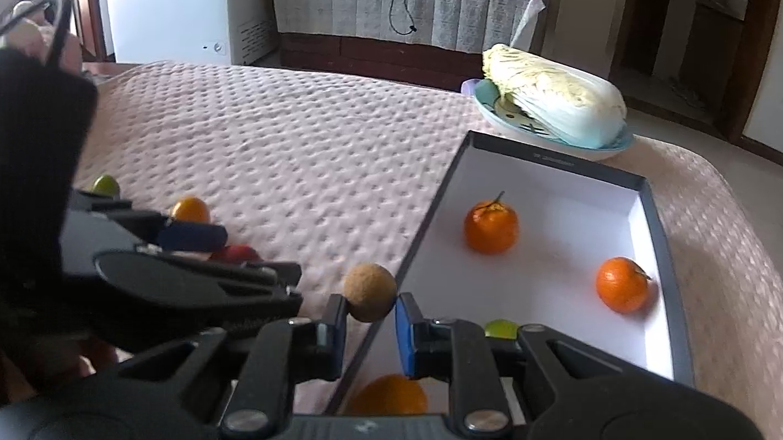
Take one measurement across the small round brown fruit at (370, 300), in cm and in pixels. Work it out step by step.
True size ≈ 2.1 cm
Opposite edges: (370, 263), (370, 321)
Apparent size = 321 − 263 = 58 px
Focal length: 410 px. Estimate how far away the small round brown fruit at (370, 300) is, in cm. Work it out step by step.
Distance from the camera = focal length × true size / apparent size = 410 × 2.1 / 58 = 14.8 cm
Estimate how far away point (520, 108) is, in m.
0.488
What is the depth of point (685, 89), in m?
2.405
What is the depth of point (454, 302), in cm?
25.1
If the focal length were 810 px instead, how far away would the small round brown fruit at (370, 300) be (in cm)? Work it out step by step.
Distance from the camera = focal length × true size / apparent size = 810 × 2.1 / 58 = 29.3 cm
